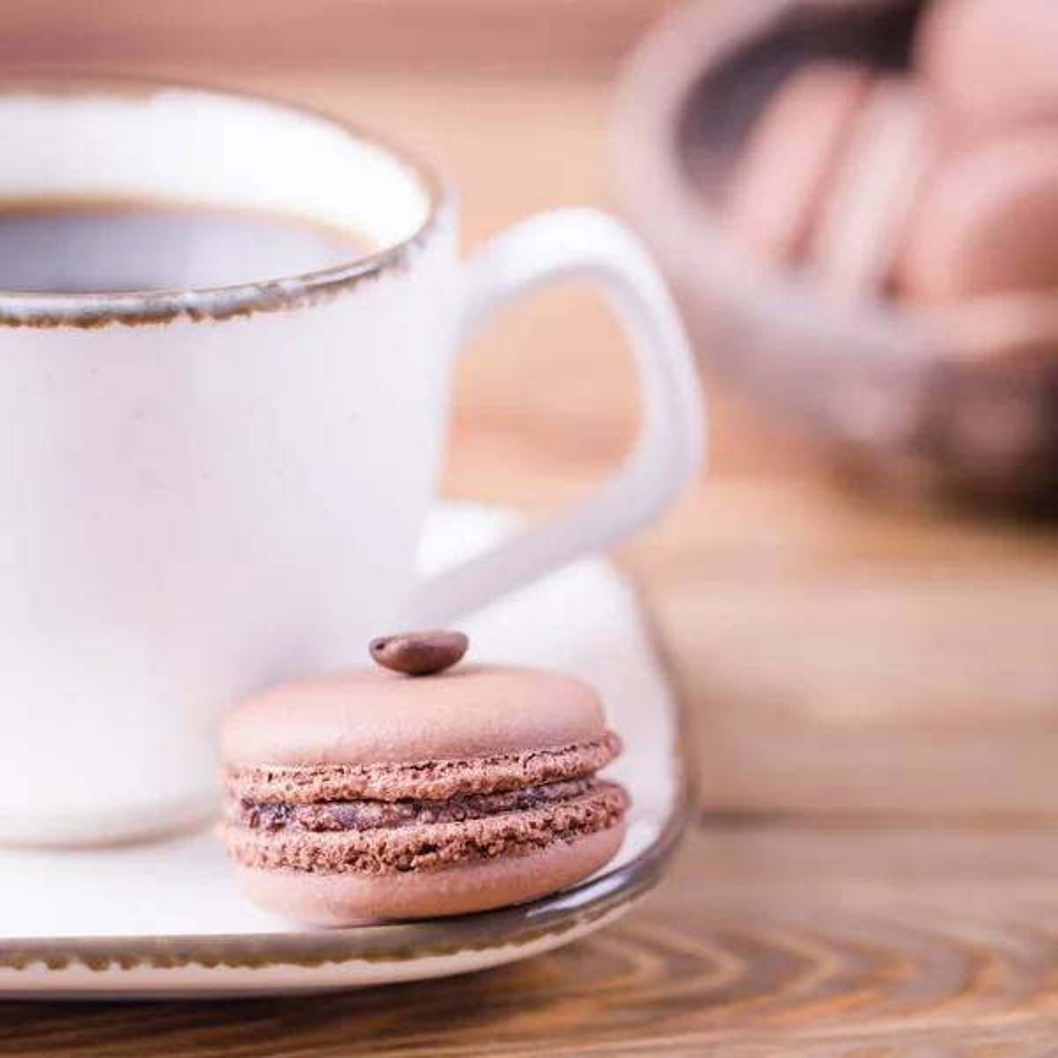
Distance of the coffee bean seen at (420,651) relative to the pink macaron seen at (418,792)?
2.1 cm
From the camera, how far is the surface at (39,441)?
29.5 cm
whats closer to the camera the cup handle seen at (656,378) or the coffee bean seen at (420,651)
the coffee bean
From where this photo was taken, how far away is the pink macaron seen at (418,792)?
27.9 cm
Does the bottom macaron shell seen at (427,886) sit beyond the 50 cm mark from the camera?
no
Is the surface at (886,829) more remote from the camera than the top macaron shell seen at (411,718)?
yes
